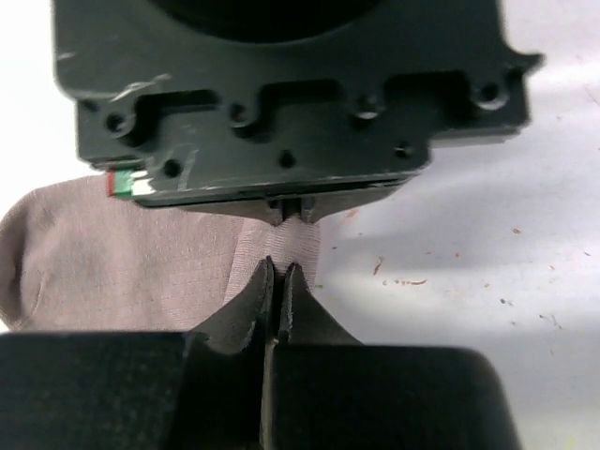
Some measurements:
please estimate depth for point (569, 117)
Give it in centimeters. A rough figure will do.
It's roughly 17 cm from the lens.

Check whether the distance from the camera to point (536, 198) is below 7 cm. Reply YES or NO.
NO.

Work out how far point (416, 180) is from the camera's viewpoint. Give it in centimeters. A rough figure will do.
I'd say 17 cm.

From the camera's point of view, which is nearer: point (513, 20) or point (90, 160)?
Should be point (90, 160).

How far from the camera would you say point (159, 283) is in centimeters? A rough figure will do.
That's 17 cm.

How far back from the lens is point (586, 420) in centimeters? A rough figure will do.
Approximately 15 cm.

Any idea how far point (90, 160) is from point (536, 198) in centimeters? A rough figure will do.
Just about 17 cm.

